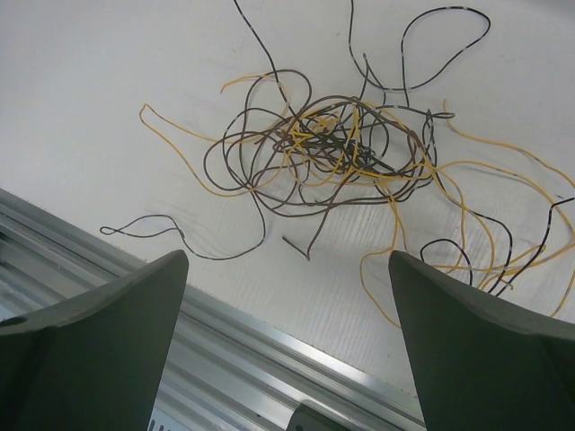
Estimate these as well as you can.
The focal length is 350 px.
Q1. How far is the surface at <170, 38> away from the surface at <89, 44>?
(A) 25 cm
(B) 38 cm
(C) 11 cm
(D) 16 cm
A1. (C)

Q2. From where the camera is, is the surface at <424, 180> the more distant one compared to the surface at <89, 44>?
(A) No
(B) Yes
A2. (A)

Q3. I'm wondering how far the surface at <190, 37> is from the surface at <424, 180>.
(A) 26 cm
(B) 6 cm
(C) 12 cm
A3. (A)

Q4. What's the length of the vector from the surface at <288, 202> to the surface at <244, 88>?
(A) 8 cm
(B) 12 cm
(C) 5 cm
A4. (B)

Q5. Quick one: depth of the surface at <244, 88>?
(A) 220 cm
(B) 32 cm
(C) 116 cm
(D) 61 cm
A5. (B)

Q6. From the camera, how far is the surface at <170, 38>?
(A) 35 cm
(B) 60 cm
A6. (A)

